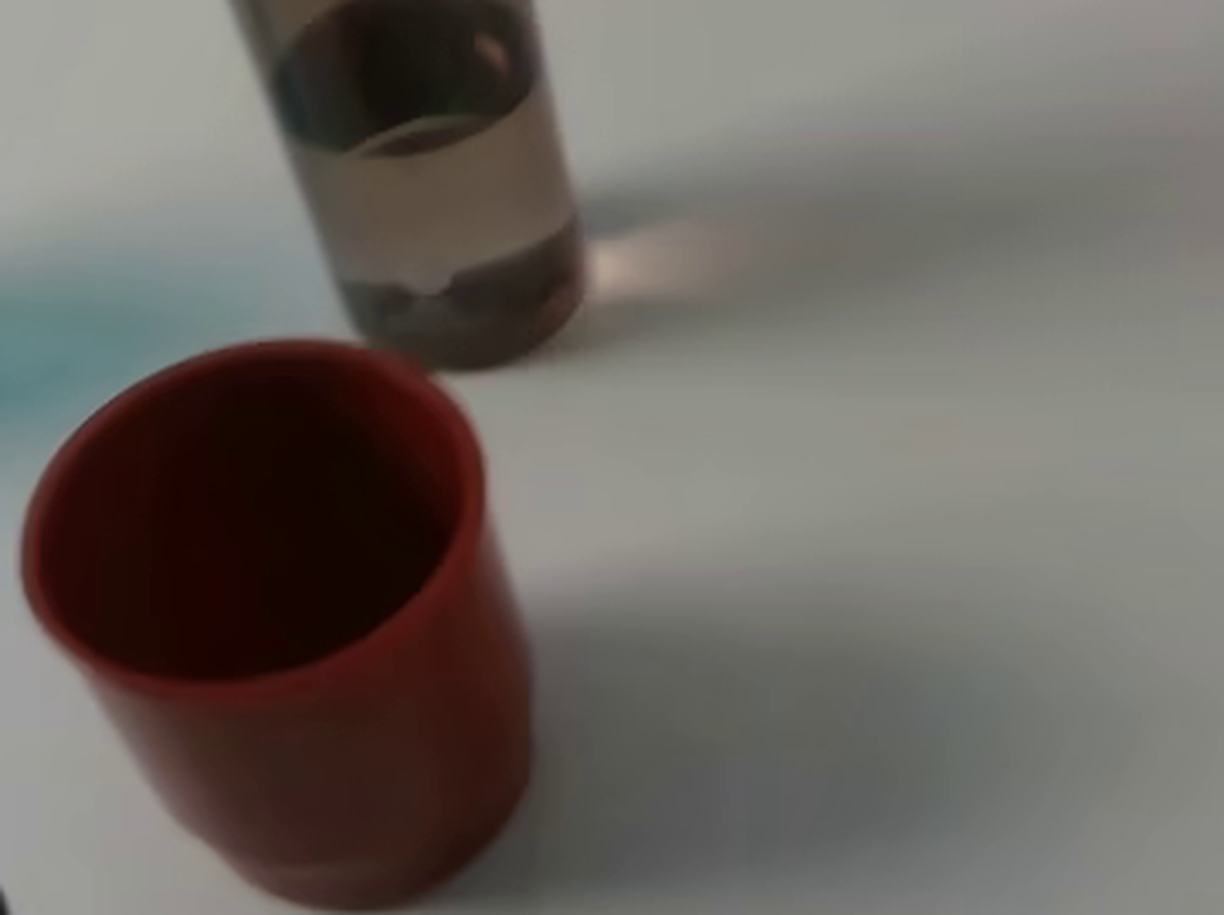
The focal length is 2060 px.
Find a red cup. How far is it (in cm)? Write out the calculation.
Location: (259, 554)
Edges: (154, 378), (480, 849)
Apparent span = √((480 - 154)² + (849 - 378)²) = 573 px
True span ≈ 11.0 cm
Distance = focal length × true span / apparent span = 2060 × 11.0 / 573 = 39.5 cm
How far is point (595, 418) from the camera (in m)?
0.484
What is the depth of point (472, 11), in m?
0.425
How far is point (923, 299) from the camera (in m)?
0.505
